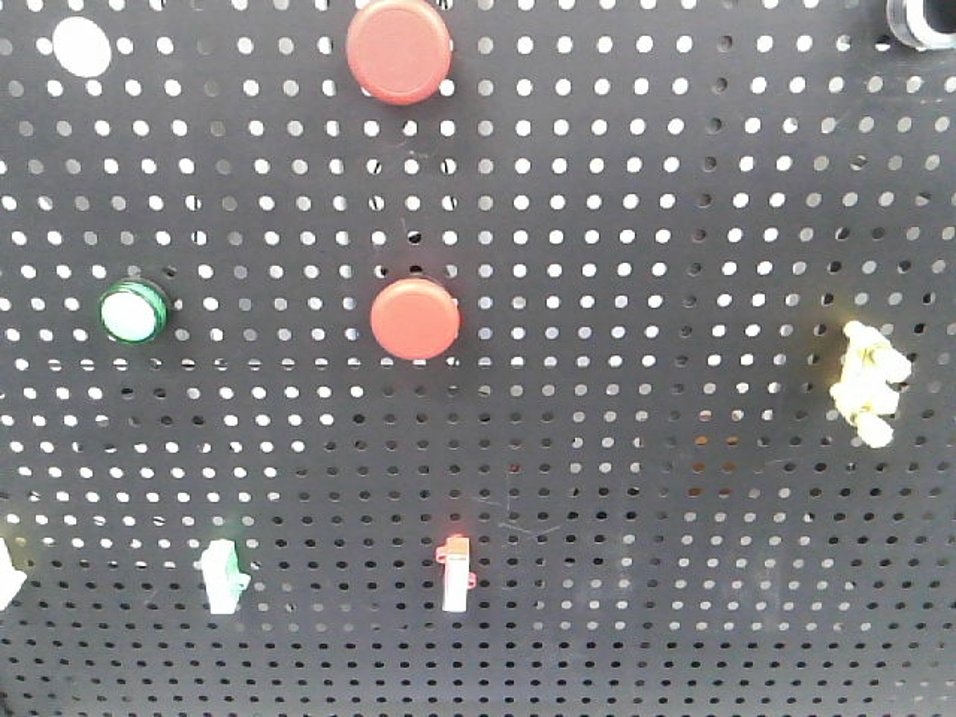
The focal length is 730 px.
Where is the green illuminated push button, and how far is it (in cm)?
(130, 312), 32.9 cm
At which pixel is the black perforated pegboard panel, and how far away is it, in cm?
(359, 357), 35.3 cm
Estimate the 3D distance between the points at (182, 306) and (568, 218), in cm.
18.1
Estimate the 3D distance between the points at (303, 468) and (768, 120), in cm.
27.2
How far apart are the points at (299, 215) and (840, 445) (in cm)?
29.2
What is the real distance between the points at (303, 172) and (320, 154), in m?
0.01
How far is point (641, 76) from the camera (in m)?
0.30
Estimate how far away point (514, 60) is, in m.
0.30
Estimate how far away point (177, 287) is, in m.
0.34
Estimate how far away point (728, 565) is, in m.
0.41
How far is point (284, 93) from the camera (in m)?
0.30
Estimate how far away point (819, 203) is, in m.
0.32
